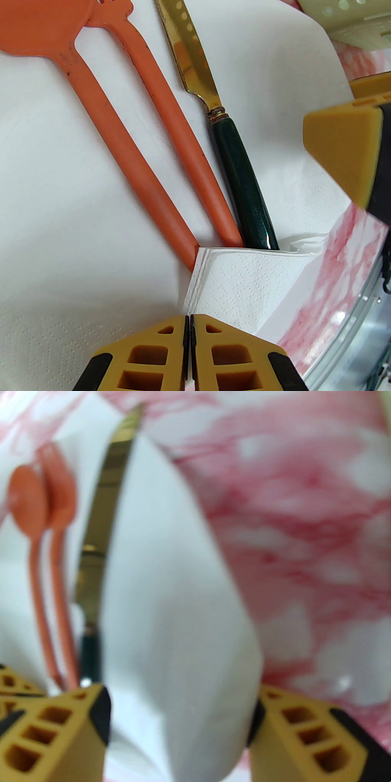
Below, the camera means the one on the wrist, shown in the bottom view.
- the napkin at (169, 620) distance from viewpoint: 4.0in
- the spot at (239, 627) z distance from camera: 3.7in
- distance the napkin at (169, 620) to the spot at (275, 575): 1.8in
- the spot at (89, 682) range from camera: 4.5in
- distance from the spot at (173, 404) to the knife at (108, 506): 2.3in
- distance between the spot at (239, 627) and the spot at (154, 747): 3.2in
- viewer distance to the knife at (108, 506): 4.2in
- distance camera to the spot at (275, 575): 3.6in
